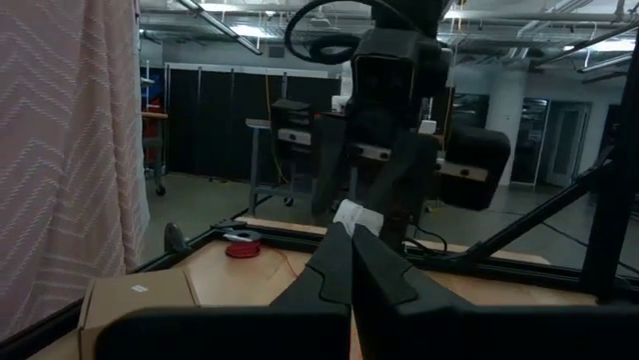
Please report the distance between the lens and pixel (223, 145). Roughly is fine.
476 cm, roughly.
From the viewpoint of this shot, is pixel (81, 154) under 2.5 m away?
yes
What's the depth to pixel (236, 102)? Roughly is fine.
Roughly 471 cm from the viewpoint.
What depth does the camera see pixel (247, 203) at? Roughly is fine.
383 cm or so.
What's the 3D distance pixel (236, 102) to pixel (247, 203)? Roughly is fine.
Estimated: 170 cm.
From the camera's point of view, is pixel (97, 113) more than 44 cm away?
yes
